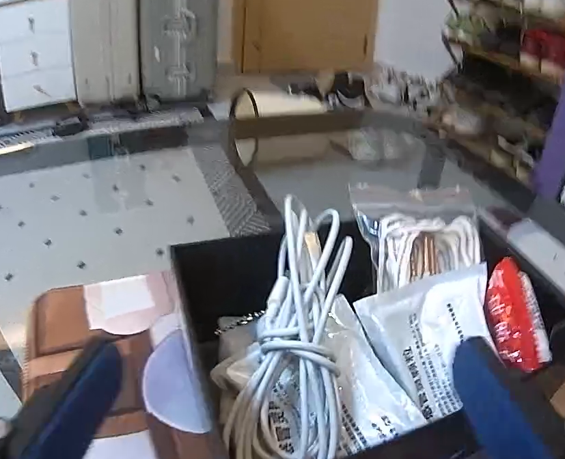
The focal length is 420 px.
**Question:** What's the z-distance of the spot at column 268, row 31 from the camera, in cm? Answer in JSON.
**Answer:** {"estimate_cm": 224.8}

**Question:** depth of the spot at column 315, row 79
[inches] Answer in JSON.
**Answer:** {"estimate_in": 91.1}

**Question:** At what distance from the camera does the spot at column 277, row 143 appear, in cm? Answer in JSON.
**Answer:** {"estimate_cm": 51.6}

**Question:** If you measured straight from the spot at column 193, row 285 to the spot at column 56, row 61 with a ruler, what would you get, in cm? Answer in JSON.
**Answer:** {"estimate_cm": 176.6}

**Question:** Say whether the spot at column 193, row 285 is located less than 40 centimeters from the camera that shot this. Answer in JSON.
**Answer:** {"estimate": true}

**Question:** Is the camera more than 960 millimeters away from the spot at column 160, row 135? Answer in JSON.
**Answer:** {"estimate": false}

